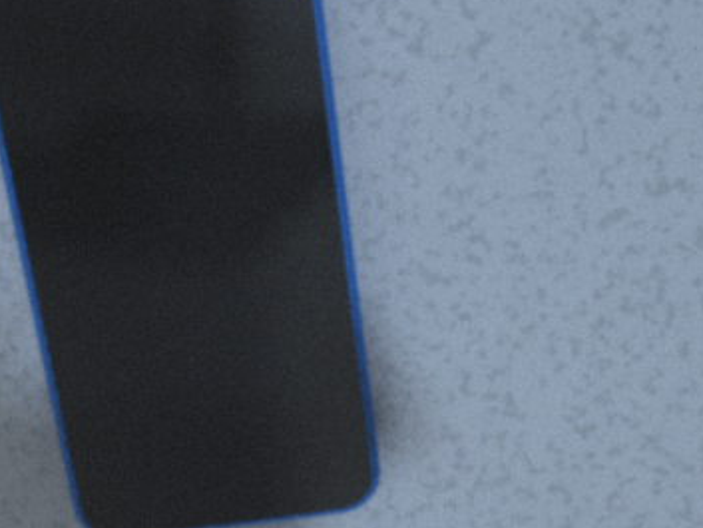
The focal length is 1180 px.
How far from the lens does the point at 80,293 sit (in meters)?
0.253

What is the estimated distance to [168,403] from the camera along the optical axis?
263mm

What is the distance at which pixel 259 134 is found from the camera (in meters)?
0.247

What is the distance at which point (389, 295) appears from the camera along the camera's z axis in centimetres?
26.9

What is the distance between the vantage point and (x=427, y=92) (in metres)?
0.256

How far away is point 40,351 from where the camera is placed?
258 mm

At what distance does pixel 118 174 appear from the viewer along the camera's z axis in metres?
0.246

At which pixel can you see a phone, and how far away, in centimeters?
(176, 186), 24.8 centimeters
